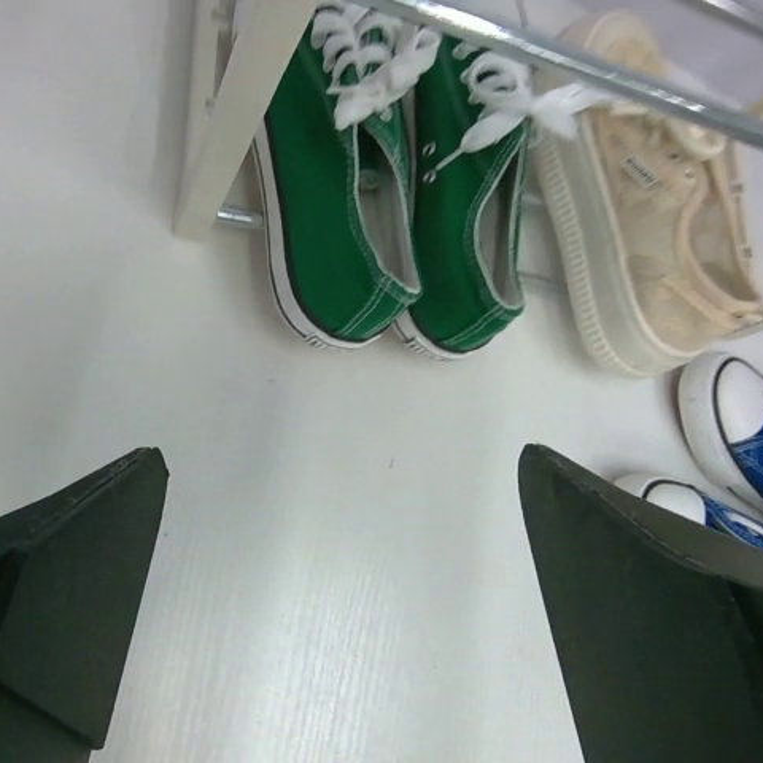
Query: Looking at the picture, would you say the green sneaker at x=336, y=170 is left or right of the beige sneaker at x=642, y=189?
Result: left
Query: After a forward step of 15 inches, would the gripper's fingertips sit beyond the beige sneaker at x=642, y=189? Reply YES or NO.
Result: YES
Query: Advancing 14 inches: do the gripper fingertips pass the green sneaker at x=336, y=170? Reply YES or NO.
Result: YES
